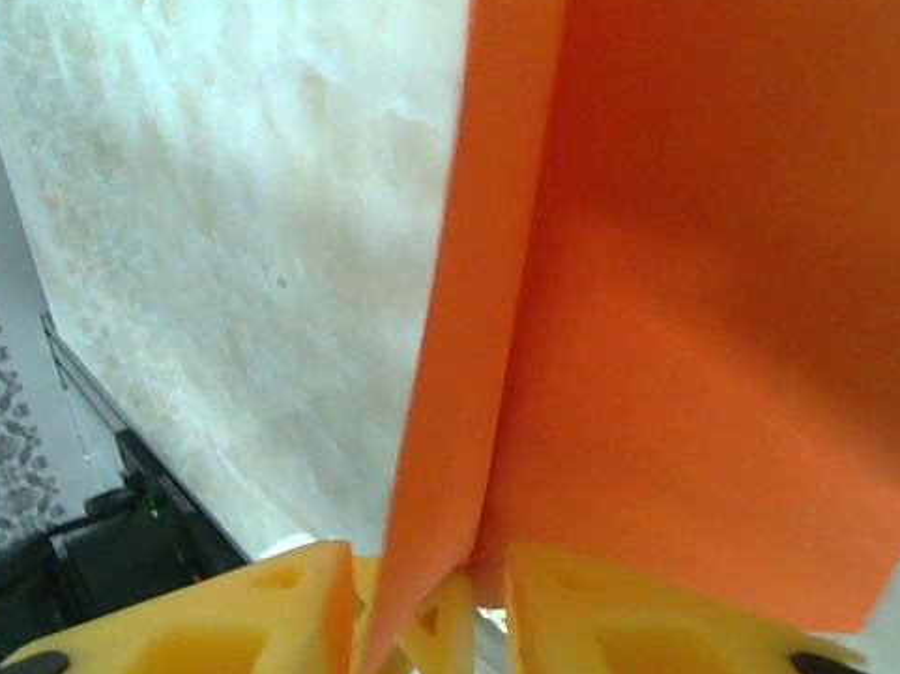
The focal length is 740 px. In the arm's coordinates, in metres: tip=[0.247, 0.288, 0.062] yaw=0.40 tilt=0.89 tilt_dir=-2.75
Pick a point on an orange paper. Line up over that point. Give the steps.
Orange paper: at (769, 315)
Going straight down, the gripper lands at: (674, 421)
Offset right in the picture ≈ 0.012 m
Offset up in the picture ≈ 0.024 m
Picture right, in the arm's axes = (cos(yaw), sin(yaw)) = (cos(0.40), sin(0.40)) = (0.921, 0.389)
Picture up, in the arm's axes = (-sin(yaw), cos(yaw)) = (-0.389, 0.921)
Move = offset right × picture right + offset up × picture up = 0.012 × (0.921, 0.389) + 0.024 × (-0.389, 0.921) = (0.002, 0.027) m
New position = tip + move = (0.247, 0.288) + (0.002, 0.027) = (0.249, 0.315) m
Distance to move = √(0.002² + 0.027²) = 0.027 m
Lined up before the move (within 0.02 m)? 0.027 ≥ 0.02, so no
